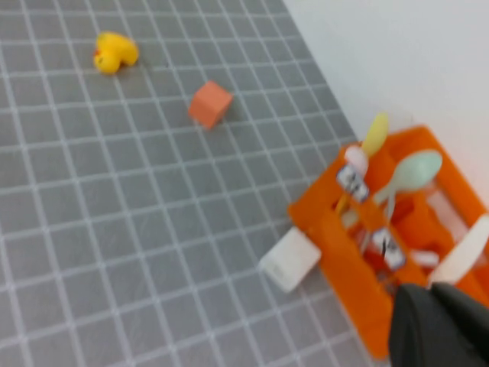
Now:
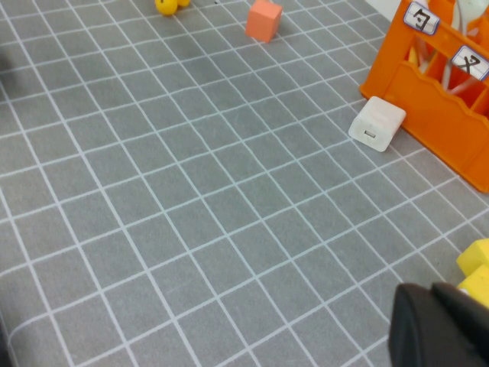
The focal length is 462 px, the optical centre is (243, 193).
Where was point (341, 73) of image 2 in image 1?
[277, 181]
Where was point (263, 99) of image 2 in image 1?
[181, 203]
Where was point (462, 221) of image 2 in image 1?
out of view
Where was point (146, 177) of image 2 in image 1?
[15, 290]
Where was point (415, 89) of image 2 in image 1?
[336, 236]
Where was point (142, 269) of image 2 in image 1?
out of view
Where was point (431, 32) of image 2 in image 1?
[358, 200]
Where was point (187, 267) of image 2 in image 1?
out of view
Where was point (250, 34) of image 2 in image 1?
[193, 116]
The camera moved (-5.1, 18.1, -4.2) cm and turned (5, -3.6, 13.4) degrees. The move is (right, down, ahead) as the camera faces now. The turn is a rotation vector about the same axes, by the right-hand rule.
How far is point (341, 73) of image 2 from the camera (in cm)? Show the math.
Match in image 1: (277, 181)
Lens distortion: small
Without the rotation = (277, 181) rotated by (-5, 3.6, -13.4) degrees = (307, 210)
Parallax in y = 210 − 73 = 137 px
Pixels from centre = 210 − 193 = 17 px
Depth = (focal length × move down − pixels from centre × move ahead) / parallax = (462 × 18.1 − 17 × (-4.2)) / 137 = (8362.2 − (-71.4)) / 137 = 8433.6 / 137 = 61.6 cm
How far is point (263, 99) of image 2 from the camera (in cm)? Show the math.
Match in image 1: (181, 203)
Lens distortion: small
Without the rotation = (181, 203) rotated by (-5, 3.6, -13.4) degrees = (218, 254)
Parallax in y = 254 − 99 = 155 px
Pixels from centre = 254 − 193 = 61 px
Depth = (focal length × move down − pixels from centre × move ahead) / parallax = (462 × 18.1 − 61 × (-4.2)) / 155 = (8362.2 − (-256.2)) / 155 = 8618.4 / 155 = 55.6 cm
